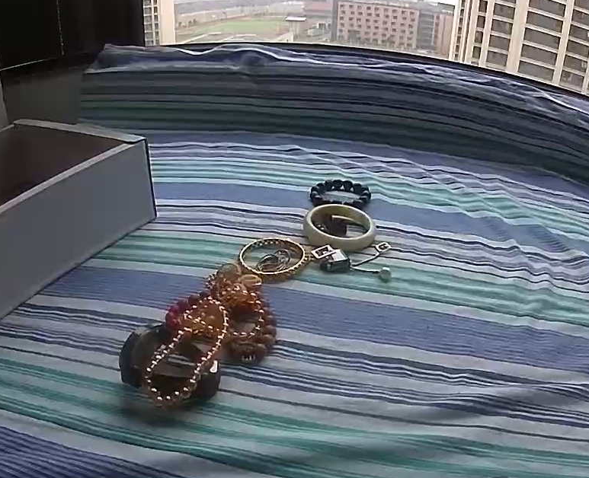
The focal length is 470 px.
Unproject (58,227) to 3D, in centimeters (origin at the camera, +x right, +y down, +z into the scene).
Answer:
(-21.9, -1.9, 39.8)

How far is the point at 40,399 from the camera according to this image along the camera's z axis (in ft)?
0.983

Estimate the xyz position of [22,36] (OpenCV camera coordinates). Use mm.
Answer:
(-650, -532, 927)

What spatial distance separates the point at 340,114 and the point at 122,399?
584mm

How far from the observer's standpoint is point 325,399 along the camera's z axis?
0.310 m

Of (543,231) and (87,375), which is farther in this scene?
(543,231)

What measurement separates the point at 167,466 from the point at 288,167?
0.464 m

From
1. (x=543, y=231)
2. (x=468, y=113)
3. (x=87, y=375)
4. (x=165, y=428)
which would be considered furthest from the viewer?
(x=468, y=113)

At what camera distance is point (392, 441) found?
0.915 ft

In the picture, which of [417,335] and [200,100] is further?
[200,100]

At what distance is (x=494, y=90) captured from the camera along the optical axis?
2.291 ft

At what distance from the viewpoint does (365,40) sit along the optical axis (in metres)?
0.888

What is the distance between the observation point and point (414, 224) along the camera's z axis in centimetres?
52.4

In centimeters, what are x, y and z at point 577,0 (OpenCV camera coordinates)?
(56.5, -53.7, 75.2)

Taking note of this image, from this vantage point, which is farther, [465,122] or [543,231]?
[465,122]

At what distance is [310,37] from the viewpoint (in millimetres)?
903

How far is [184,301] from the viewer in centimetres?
39.1

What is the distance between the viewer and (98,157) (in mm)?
431

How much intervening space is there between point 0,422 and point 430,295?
380mm

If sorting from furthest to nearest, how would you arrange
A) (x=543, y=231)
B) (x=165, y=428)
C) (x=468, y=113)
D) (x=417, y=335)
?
(x=468, y=113)
(x=543, y=231)
(x=417, y=335)
(x=165, y=428)

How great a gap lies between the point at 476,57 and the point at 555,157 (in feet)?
0.952

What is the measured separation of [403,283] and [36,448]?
13.49 inches

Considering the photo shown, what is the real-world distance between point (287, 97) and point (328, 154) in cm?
14.7
